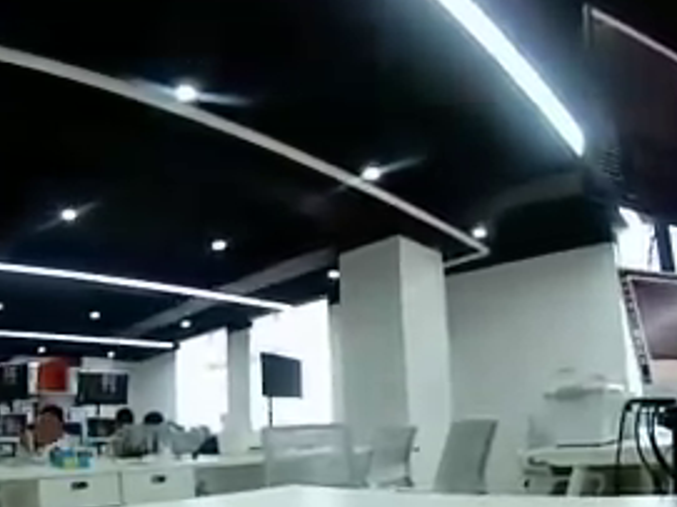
Input: Estimate the camera's range to the spot at pixel (276, 158). (in centimeters) Roughly is fine. Leave out the unit.
Output: 371
Input: How far back from the lens is the spot at pixel (131, 325)? (in centimeters) Roughly is fine. Leave out the unit.
Output: 604
Input: Which is nearer in depth, the spot at pixel (450, 483) or the spot at pixel (615, 295)?
Output: spot at pixel (450, 483)
Input: What's the depth to the spot at pixel (368, 315)? (in centimeters) Roughly is fine. Leave out the unit.
Output: 453
